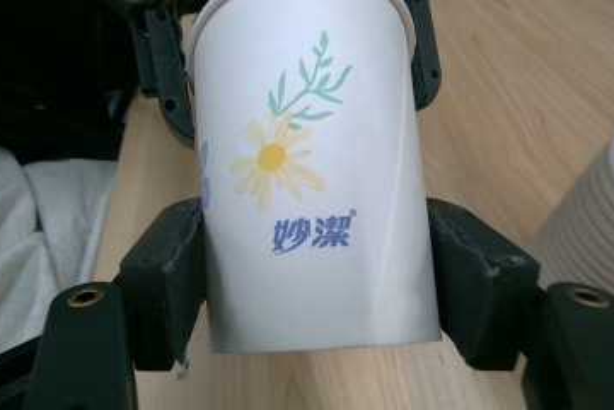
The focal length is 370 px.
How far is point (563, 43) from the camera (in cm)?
33.7
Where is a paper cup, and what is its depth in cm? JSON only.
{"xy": [319, 284], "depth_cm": 7.4}
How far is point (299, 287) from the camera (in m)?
0.074
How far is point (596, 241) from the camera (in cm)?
14.3
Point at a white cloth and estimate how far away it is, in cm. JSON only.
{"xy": [11, 217], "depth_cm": 28.2}
